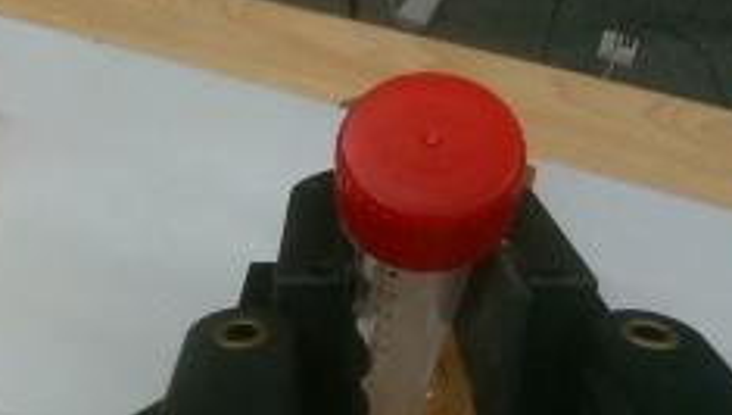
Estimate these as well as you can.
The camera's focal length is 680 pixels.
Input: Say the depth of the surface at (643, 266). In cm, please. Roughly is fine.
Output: 27 centimeters
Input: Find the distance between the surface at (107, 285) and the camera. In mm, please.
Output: 255 millimeters
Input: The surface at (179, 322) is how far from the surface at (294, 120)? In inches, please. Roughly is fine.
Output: 5 inches
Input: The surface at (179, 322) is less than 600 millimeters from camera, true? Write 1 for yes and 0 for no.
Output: 1
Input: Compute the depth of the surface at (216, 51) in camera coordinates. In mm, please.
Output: 384 millimeters
